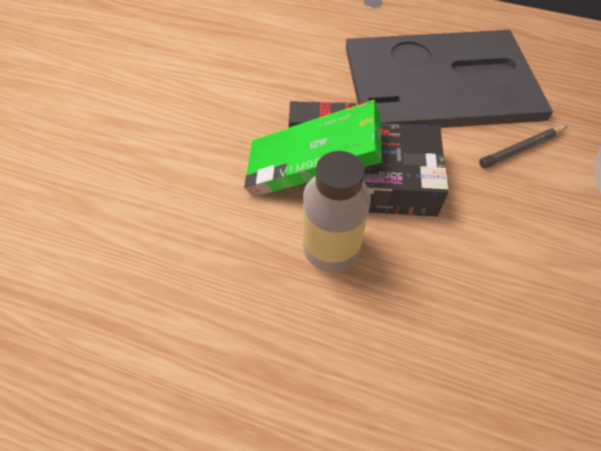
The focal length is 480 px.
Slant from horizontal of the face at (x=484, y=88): 0°
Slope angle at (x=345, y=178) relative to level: 0°
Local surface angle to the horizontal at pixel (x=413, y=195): 90°
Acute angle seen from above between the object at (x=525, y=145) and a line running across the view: 27°
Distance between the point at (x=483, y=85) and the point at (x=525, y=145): 0.077 m
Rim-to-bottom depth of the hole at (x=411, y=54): 0.004 m
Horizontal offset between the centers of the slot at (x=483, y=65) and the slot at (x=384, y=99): 0.114 m
